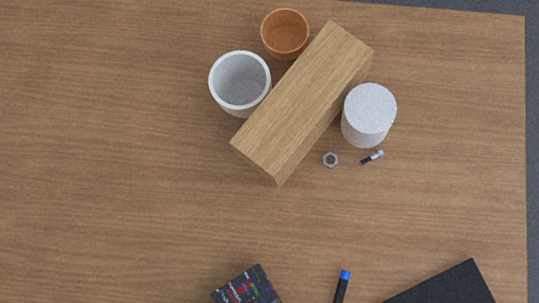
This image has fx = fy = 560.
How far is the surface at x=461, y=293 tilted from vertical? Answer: About 90 degrees
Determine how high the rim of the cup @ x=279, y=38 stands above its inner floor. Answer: About 1.4 inches
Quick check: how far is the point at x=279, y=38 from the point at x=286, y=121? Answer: About 5.8 inches
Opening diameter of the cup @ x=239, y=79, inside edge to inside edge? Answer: About 2.2 inches
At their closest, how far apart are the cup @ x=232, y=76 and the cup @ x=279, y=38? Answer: About 0.9 inches
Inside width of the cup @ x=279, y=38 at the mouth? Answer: About 2.0 inches
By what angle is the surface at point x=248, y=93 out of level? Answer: About 0 degrees
